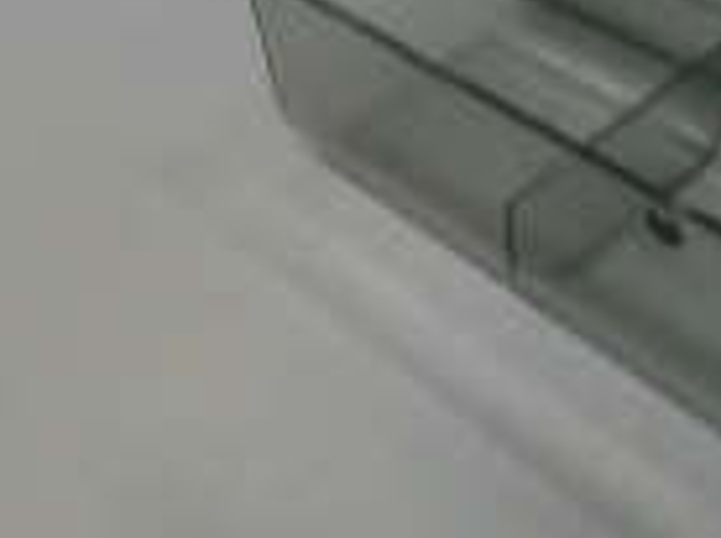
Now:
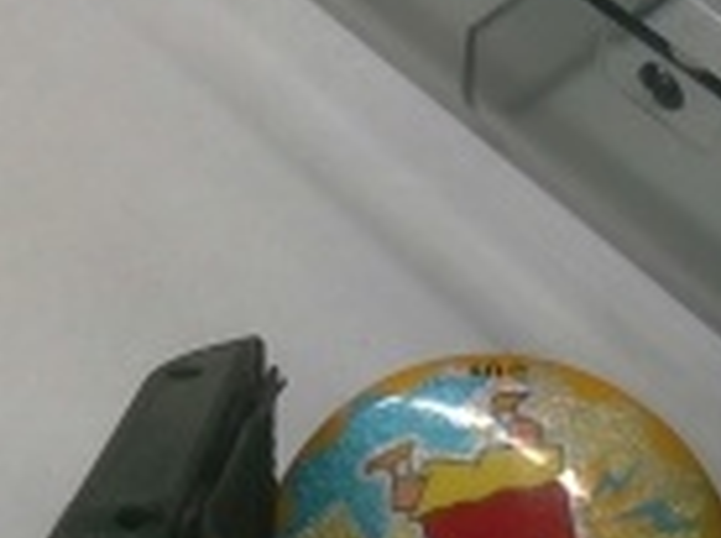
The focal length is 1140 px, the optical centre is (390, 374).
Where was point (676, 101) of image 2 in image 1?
[677, 241]
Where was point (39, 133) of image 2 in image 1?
[144, 325]
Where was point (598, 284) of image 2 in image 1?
[644, 424]
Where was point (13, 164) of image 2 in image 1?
[122, 352]
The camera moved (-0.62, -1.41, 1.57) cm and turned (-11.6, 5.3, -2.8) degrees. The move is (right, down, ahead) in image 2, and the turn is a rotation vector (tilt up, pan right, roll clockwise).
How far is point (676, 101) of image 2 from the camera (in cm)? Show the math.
In image 1: (677, 241)
Lens distortion: small
Corrected for the turn = (677, 241) rotated by (11.6, -5.3, 2.8) degrees = (589, 15)
Parallax in x = 589 - 676 = -87 px
Pixels from centre = 589 - 390 = 199 px
Depth = (focal length * move right - pixels from centre * move ahead) / parallax = (1140 * (-0.62) - 199 * 1.57) / (-87) = (-706.8 - 312.43) / (-87) = -1019.23 / (-87) = 11.7 cm
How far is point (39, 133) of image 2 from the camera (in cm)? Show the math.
In image 1: (144, 325)
Lens distortion: small
Corrected for the turn = (144, 325) rotated by (11.6, -5.3, 2.8) degrees = (30, 69)
Parallax in y = 69 - 133 = -64 px
Pixels from centre = 69 - 374 = -305 px
Depth = (focal length * move down - pixels from centre * move ahead) / parallax = (1140 * (-1.41) - (-305) * 1.57) / (-64) = (-1607.4 - (-478.85)) / (-64) = -1128.55 / (-64) = 17.6 cm
